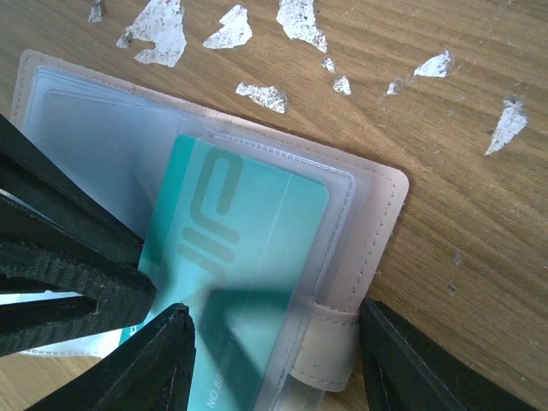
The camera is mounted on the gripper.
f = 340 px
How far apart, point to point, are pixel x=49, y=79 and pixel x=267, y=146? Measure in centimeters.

I get 10.7 cm.

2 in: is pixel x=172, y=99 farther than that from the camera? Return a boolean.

true

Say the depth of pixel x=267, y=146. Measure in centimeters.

About 10.2 cm.

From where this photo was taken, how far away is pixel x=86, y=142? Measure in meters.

The camera is 0.133 m from pixel x=86, y=142.

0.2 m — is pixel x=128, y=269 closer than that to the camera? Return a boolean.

true

